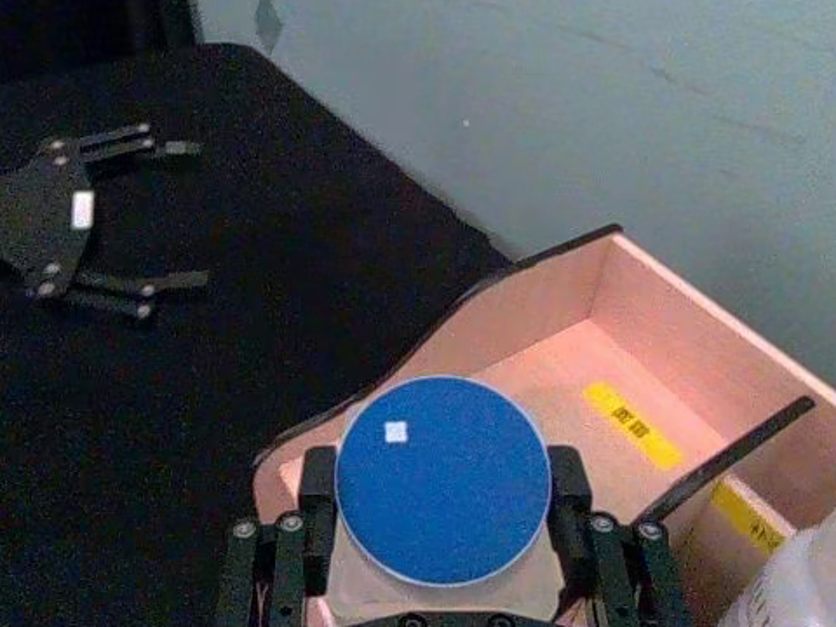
**Would the smooth blue lid make it through a 20 mm-wide passage? Reply YES or NO.**
NO.

**quick check: the smooth blue lid or the yellow label at pixel (x=601, y=394) closer to cam?**
The smooth blue lid.

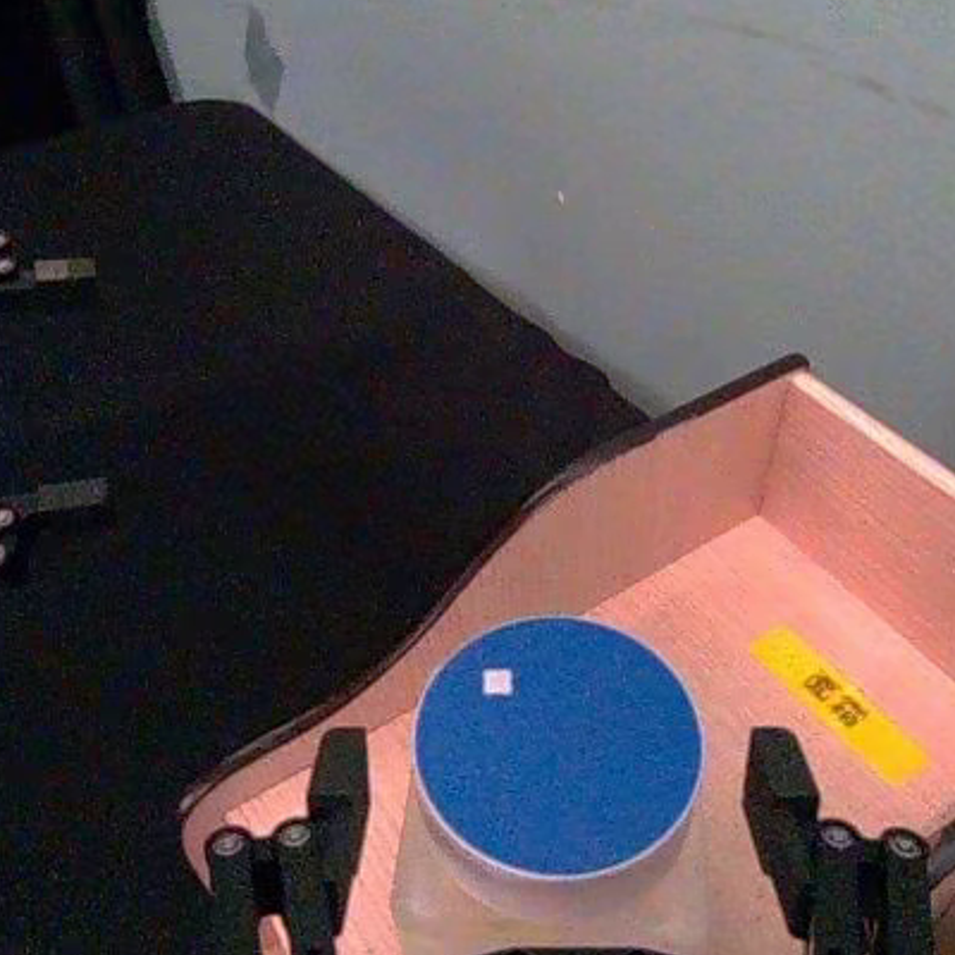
**quick check: the white bottle at pixel (x=550, y=815) or the yellow label at pixel (x=832, y=695) closer to cam?**
The white bottle.

